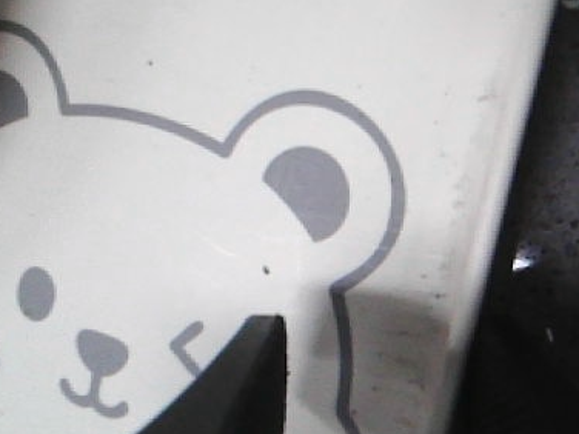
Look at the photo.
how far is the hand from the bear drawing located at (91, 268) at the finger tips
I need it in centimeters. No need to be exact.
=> roughly 6 cm
